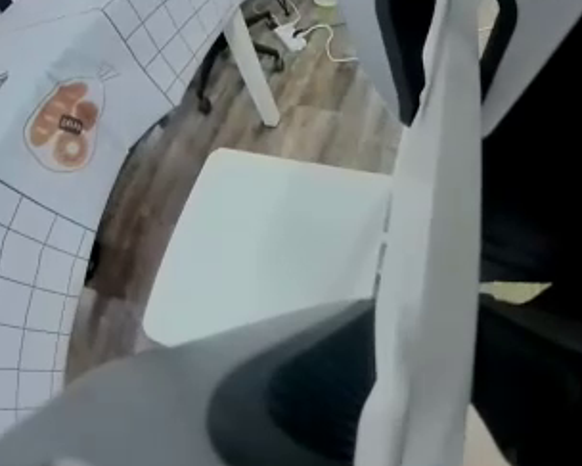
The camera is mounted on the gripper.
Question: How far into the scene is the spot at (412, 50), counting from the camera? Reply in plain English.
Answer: Estimated at 0.102m.

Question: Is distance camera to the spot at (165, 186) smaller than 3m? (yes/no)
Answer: Yes

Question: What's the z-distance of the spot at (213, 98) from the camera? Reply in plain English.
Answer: It's roughly 1.301m from the lens.

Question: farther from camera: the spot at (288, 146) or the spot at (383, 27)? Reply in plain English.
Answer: the spot at (288, 146)

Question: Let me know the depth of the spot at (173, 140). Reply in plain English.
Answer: Its depth is about 1.301m.

